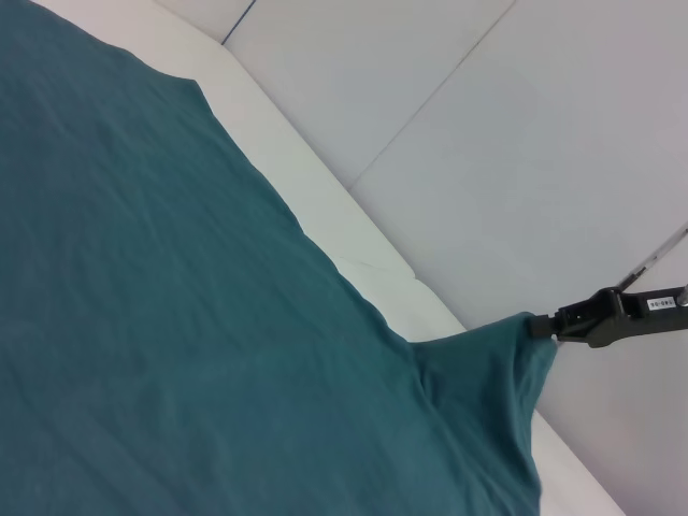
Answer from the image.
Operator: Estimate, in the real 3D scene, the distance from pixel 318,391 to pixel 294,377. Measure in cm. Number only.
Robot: 2.2
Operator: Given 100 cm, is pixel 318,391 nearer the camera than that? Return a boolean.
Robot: true
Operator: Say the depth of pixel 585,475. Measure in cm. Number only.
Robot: 75.7
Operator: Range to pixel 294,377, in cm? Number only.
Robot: 43.5
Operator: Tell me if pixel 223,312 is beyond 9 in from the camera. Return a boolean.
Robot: true
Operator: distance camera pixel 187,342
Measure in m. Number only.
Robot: 0.378
